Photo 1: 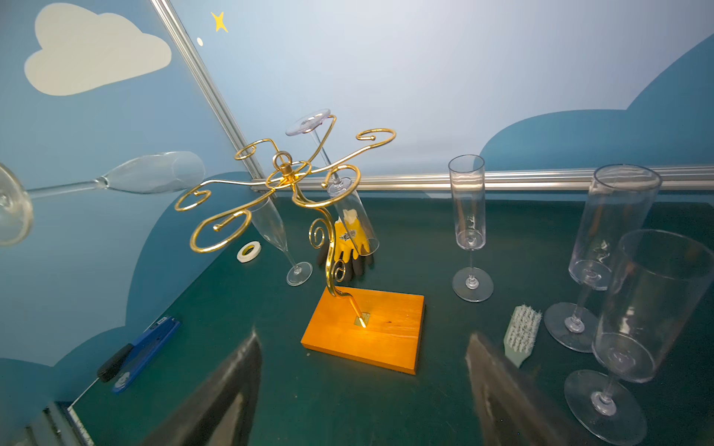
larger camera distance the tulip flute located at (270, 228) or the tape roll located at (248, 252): The tape roll
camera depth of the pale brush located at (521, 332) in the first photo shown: 0.374 m
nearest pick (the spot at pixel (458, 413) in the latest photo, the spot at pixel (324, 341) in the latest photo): The spot at pixel (458, 413) in the latest photo
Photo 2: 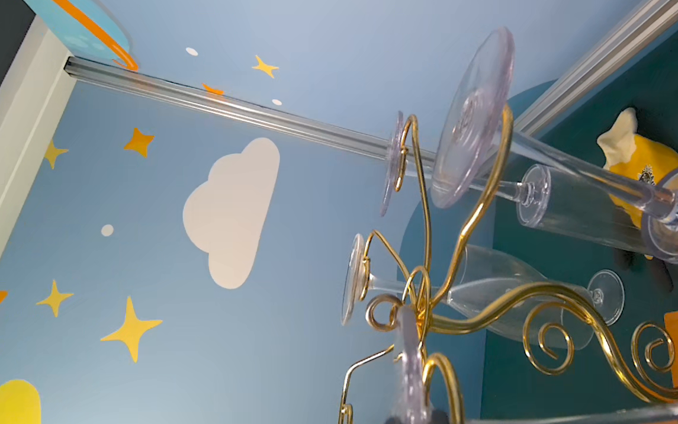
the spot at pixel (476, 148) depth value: 0.136 m
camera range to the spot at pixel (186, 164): 0.912 m
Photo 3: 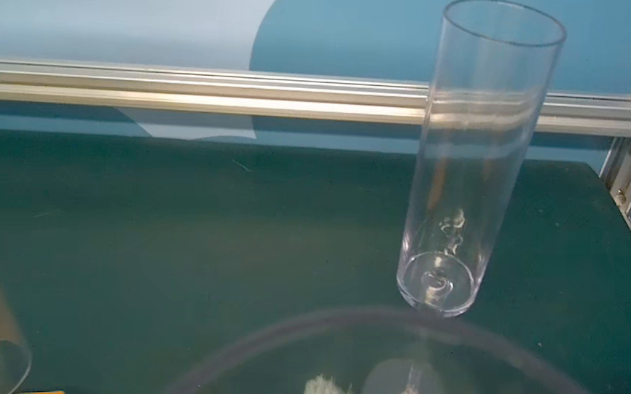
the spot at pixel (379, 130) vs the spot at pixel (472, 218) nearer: The spot at pixel (472, 218)
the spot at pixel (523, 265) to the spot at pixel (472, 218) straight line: 0.229 m
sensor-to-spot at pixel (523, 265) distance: 0.415 m
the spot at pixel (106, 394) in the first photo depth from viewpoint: 0.537 m
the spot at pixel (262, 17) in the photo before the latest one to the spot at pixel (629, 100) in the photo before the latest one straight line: 0.552 m
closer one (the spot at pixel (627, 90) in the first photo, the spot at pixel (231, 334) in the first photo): The spot at pixel (627, 90) in the first photo
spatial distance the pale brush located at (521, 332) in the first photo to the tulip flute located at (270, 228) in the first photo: 0.479 m
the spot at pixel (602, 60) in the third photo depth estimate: 0.481 m
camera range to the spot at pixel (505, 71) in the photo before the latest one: 0.129 m
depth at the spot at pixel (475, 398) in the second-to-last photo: 0.804 m
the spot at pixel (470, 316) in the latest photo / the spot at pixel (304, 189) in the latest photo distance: 0.204 m
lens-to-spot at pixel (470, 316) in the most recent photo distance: 0.377 m
